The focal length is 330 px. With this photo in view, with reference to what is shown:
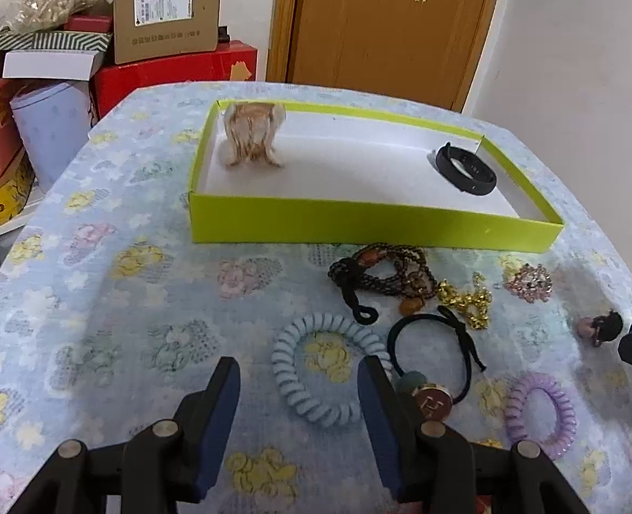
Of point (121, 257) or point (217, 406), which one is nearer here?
point (217, 406)

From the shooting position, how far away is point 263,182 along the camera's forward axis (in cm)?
22.9

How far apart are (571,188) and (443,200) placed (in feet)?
3.813

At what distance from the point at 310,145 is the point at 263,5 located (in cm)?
78.0

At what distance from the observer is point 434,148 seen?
0.321m

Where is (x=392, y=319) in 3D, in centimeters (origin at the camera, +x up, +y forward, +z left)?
(-3.1, 16.6, -3.9)

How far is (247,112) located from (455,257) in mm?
174

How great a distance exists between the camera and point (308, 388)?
133 millimetres

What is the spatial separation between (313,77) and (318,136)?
79.7 cm

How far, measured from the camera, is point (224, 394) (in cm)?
9.0

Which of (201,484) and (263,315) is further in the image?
(263,315)

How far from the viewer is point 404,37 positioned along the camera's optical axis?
95.6 cm

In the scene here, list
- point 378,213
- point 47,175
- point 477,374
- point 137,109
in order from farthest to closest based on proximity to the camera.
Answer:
point 47,175 > point 137,109 > point 378,213 > point 477,374

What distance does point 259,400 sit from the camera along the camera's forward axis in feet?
0.410

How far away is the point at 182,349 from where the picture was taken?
5.31 inches

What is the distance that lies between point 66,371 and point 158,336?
0.049 meters

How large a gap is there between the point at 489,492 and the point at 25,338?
0.200 meters

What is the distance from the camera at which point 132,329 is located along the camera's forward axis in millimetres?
136

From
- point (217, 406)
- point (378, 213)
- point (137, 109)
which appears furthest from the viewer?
point (137, 109)

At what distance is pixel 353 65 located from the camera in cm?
97.0

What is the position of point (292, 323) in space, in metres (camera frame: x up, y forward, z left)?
(-0.031, 0.153, 0.011)

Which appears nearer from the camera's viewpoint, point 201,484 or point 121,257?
point 201,484

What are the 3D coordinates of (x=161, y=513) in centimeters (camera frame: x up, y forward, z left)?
(-4.8, 4.4, 2.9)
